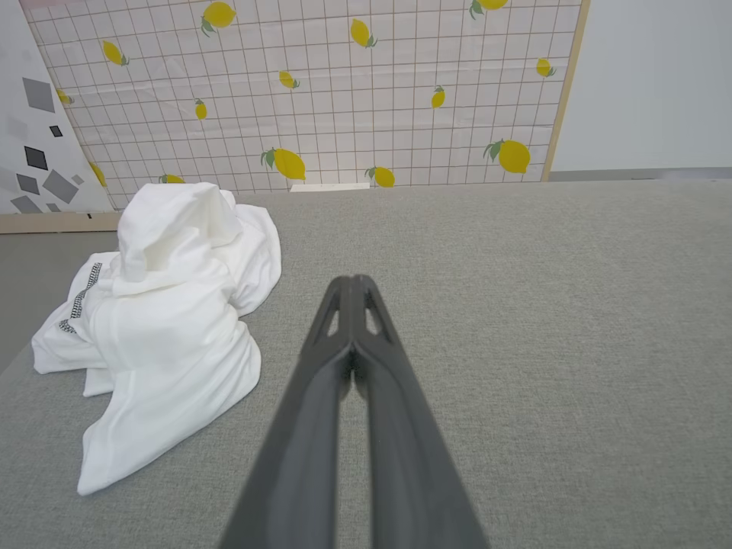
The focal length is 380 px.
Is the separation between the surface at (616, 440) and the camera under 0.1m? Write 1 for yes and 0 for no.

0

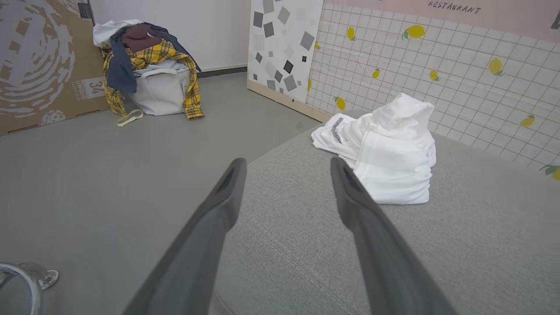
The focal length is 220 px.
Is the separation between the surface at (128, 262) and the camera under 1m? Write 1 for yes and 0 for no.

1

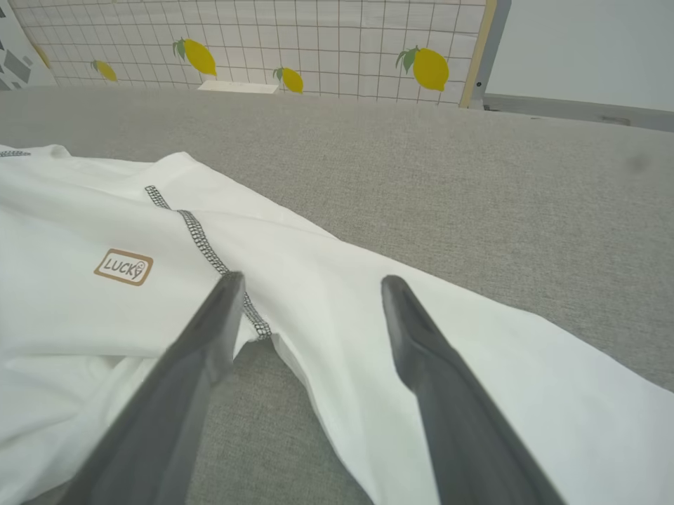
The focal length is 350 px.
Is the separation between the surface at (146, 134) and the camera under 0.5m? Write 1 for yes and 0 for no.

1

